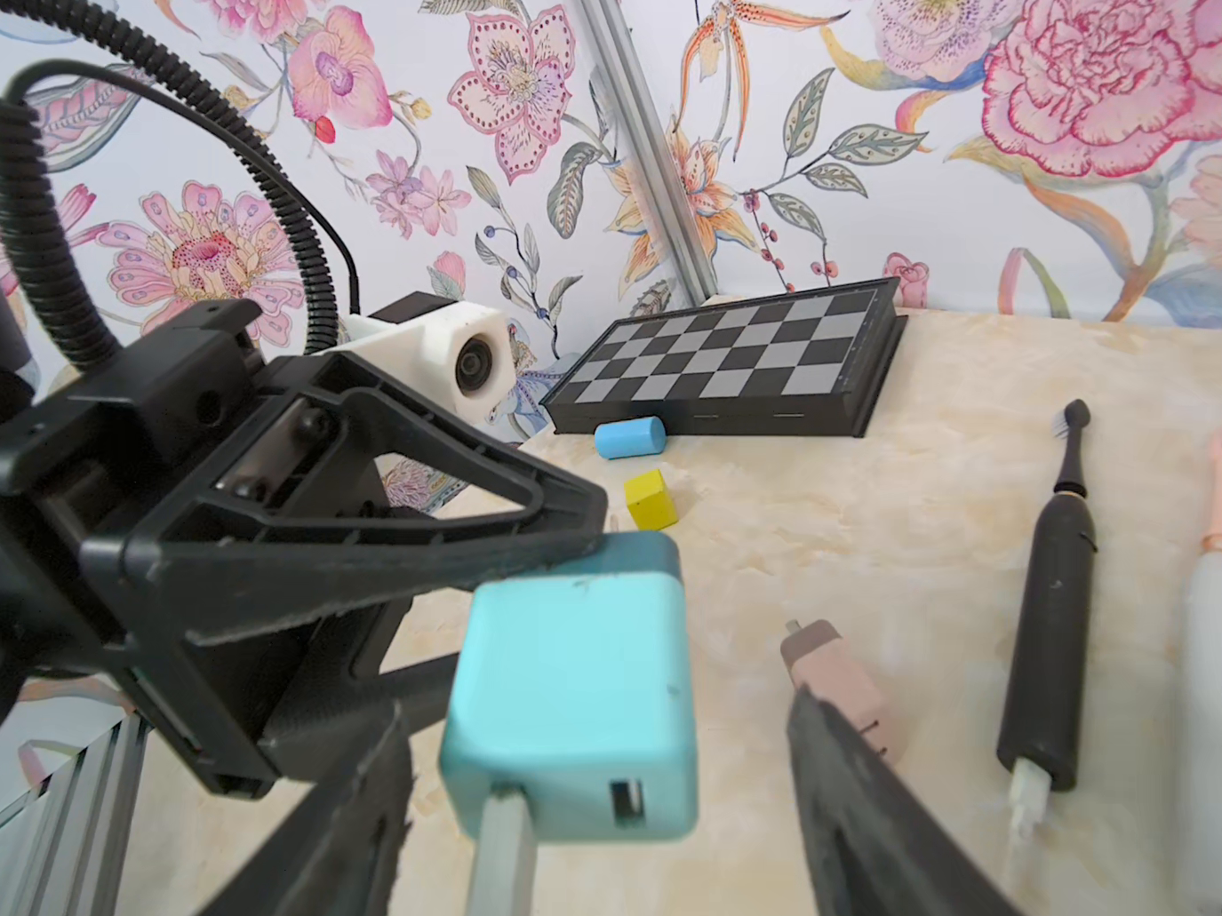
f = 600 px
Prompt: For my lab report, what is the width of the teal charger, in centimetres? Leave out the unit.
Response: 3.9

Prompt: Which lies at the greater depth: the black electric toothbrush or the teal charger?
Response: black electric toothbrush

